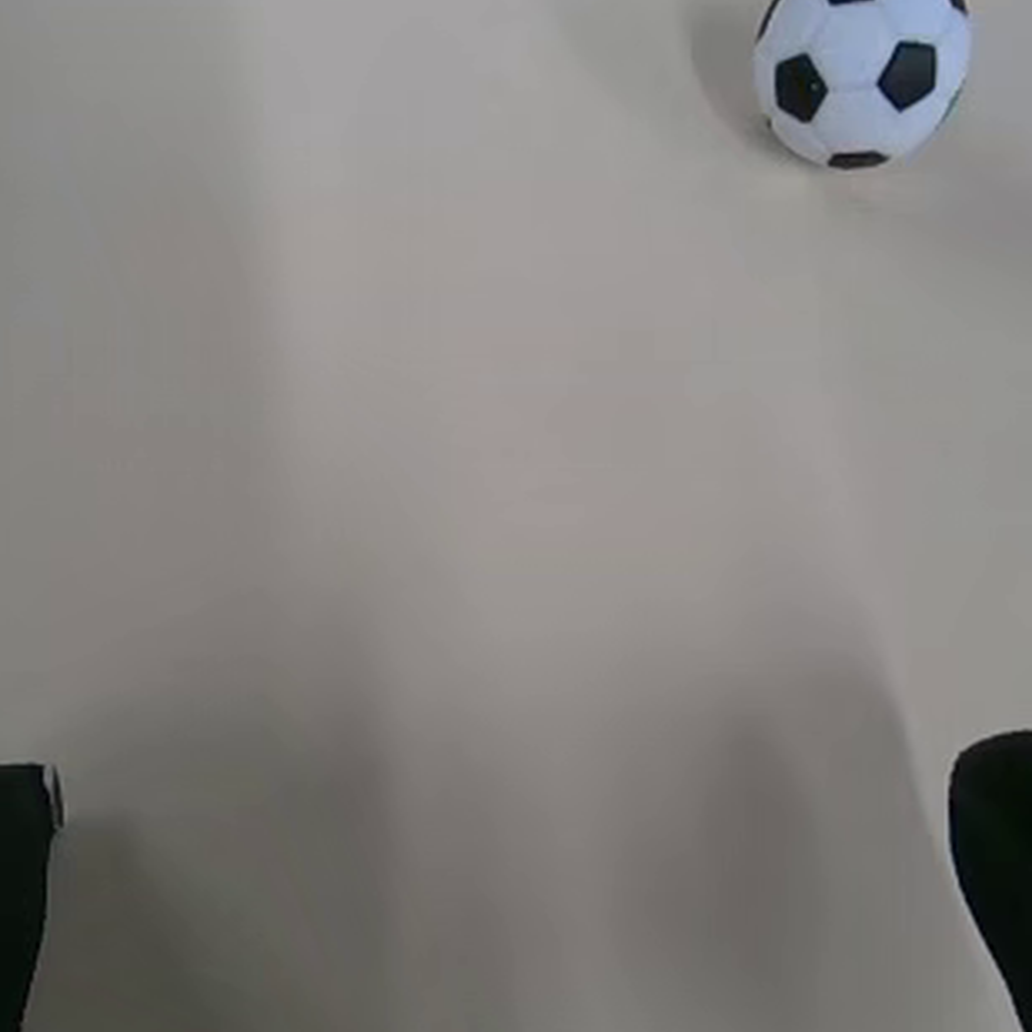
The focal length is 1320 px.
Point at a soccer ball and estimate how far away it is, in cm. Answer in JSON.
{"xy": [863, 55], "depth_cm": 12.1}
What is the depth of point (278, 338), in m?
0.118
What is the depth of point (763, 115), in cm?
13.4
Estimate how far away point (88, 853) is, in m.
0.102
